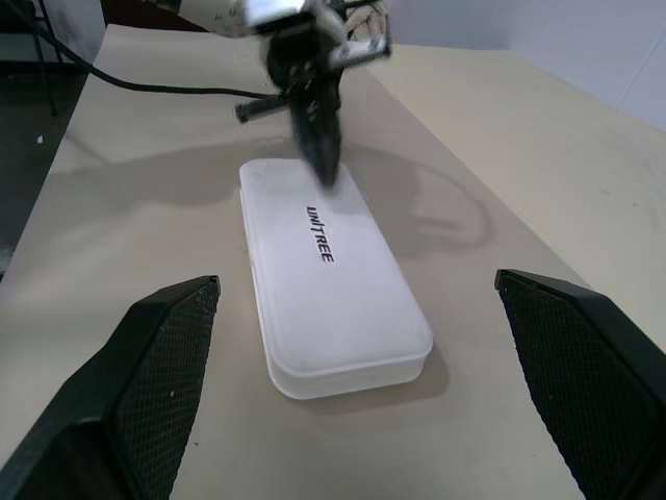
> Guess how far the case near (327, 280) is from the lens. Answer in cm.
About 22.7 centimetres
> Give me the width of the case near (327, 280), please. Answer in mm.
About 83 millimetres
